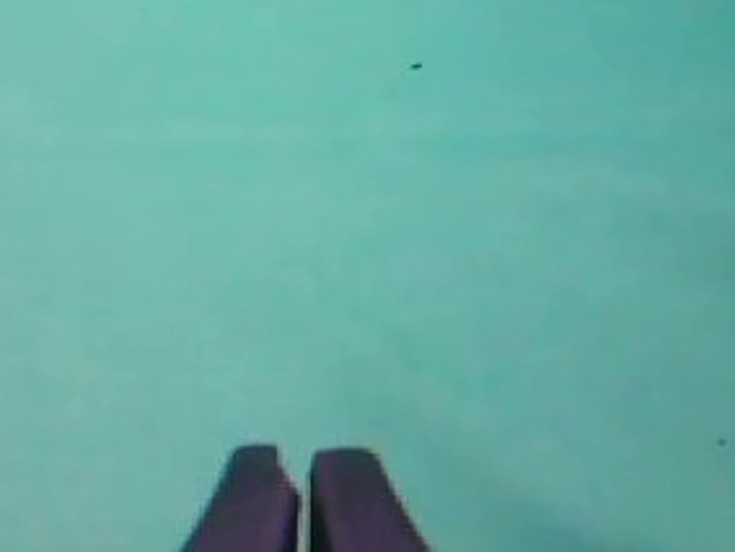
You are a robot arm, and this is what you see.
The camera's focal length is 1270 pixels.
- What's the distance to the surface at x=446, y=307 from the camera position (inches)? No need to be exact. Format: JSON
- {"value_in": 12}
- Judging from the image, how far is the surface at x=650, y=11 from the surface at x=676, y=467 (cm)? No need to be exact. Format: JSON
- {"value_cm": 16}
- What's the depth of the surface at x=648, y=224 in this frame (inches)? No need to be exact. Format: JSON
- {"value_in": 13}
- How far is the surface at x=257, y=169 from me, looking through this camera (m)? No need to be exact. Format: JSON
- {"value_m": 0.34}
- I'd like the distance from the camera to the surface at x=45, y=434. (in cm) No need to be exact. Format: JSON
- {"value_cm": 29}
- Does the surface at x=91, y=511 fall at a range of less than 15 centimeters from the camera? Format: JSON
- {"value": false}
